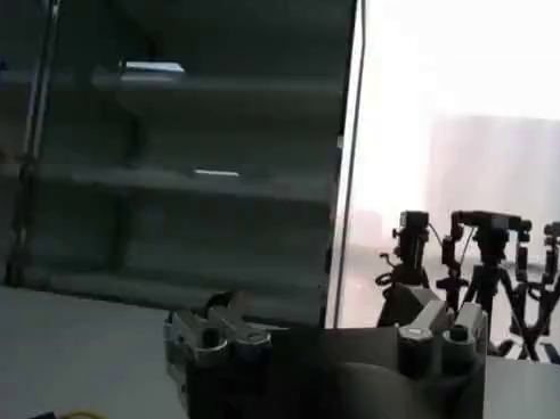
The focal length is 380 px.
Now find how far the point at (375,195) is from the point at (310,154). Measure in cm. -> 34.0 cm
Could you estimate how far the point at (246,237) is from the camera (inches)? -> 60.3 in
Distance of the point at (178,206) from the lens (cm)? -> 161.5 cm
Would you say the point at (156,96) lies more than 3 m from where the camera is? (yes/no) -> No
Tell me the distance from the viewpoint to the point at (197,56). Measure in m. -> 1.700 m
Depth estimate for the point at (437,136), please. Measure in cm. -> 159.9 cm
